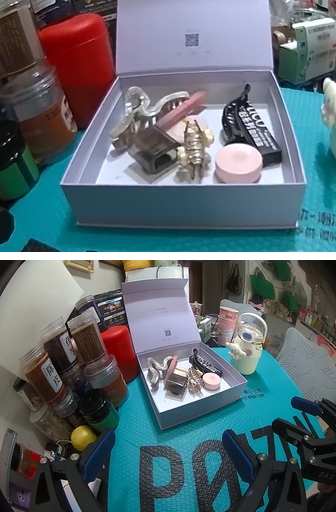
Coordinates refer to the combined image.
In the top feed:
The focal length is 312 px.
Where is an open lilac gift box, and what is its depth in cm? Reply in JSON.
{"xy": [183, 214], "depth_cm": 27.9}
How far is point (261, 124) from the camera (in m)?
0.37
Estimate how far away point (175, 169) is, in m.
0.35
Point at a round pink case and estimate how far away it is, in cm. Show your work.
Position in the image: (239, 164)
Edges: (215, 164), (262, 164)
Size in pixels = 262 - 215 = 47 px
Physical size: about 4.9 cm
Depth = focal length * physical size / size in pixels = 312 * 4.9 / 47 = 32.5 cm
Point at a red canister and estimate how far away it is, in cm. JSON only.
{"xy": [74, 64], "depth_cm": 36.8}
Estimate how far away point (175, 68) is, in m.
0.41
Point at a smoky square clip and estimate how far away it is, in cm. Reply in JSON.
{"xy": [153, 148], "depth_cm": 32.9}
